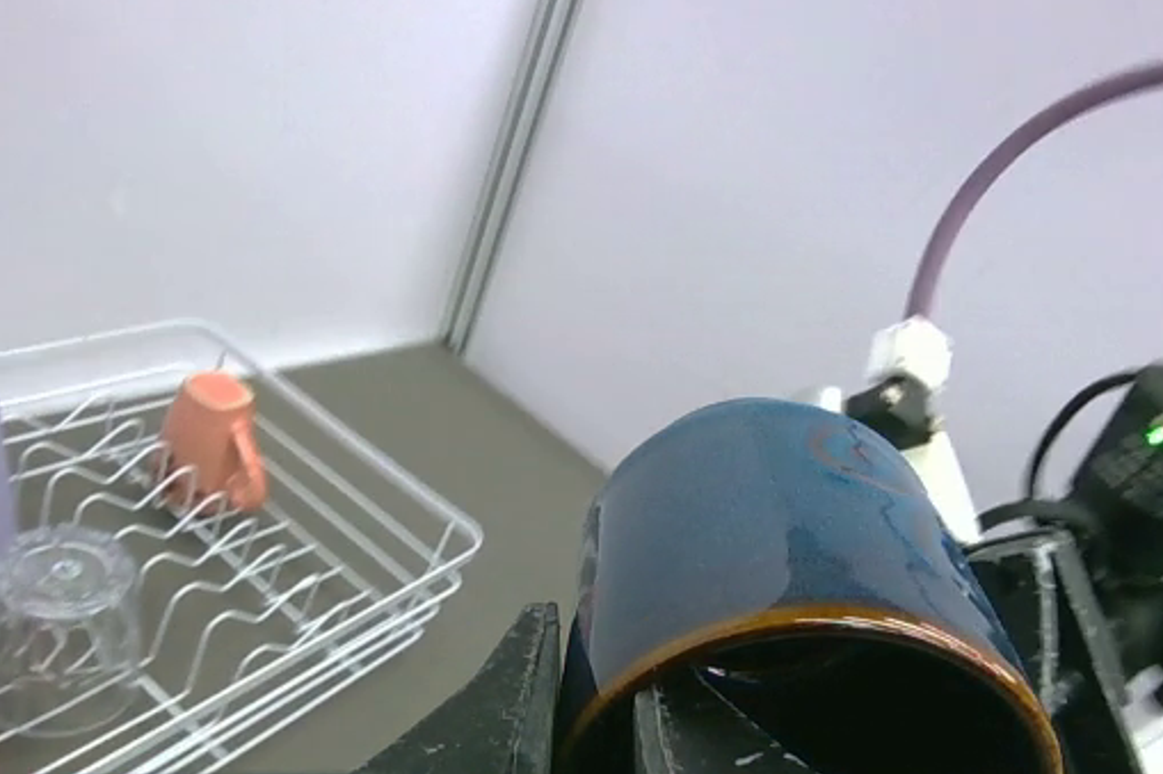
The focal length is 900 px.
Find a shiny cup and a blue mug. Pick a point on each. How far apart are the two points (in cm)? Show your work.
Shiny cup: pixel (213, 460), depth ≈ 61.9 cm
Blue mug: pixel (771, 555), depth ≈ 11.2 cm
Gap across the image ≈ 28.7 cm
Depth gap = 61.9 - 11.2 = 50.7 cm
Total distance = sqrt(gap across the image^2 + depth gap^2) = sqrt(28.7^2 + 50.7^2) = 58.3 cm
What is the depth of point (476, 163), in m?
0.958
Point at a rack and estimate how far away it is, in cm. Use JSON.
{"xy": [279, 603], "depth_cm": 62.1}
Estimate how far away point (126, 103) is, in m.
0.642
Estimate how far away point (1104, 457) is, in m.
0.292
